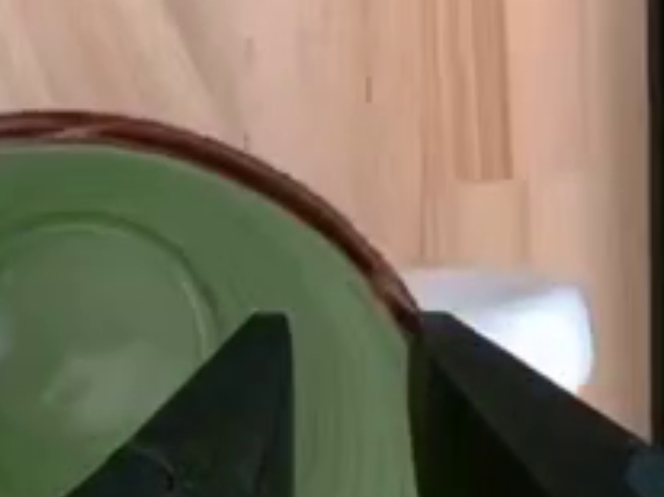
[request] The surface at (149, 492) or the green mug located at (14, 360), which one's closer?
[reply] In this photo, of the green mug located at (14, 360) and the surface at (149, 492), the one closer to the camera is the surface at (149, 492).
[request] The surface at (17, 59) or the surface at (630, 242), which one's closer?
[reply] In this photo, of the surface at (630, 242) and the surface at (17, 59), the one closer to the camera is the surface at (17, 59).
[request] The surface at (367, 226) or the surface at (428, 399), which one's closer?
[reply] In this photo, of the surface at (428, 399) and the surface at (367, 226), the one closer to the camera is the surface at (428, 399).
